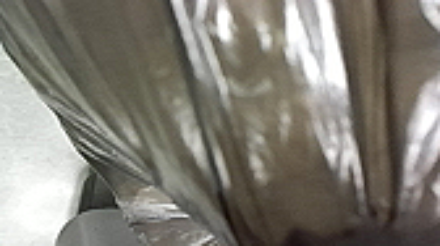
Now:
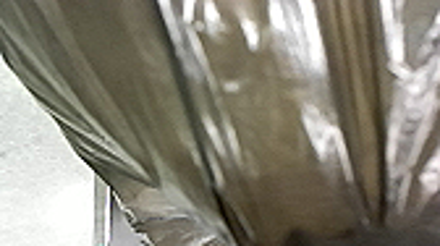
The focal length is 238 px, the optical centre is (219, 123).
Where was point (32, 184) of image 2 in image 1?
out of view
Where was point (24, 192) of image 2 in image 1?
out of view
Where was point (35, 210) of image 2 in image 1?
out of view
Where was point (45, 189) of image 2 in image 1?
out of view
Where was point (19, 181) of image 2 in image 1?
out of view
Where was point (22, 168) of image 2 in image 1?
out of view
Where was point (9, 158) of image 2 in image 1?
out of view
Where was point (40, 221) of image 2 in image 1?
out of view
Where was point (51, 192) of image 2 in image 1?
out of view
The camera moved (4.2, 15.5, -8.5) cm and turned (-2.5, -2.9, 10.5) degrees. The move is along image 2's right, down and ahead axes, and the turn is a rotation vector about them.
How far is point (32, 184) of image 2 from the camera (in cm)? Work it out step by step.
Same point in image 1: out of view, so can't triangulate
Estimated depth ≈ 58.8 cm
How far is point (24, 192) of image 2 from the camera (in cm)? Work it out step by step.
Same point in image 1: out of view, so can't triangulate
Estimated depth ≈ 58.4 cm
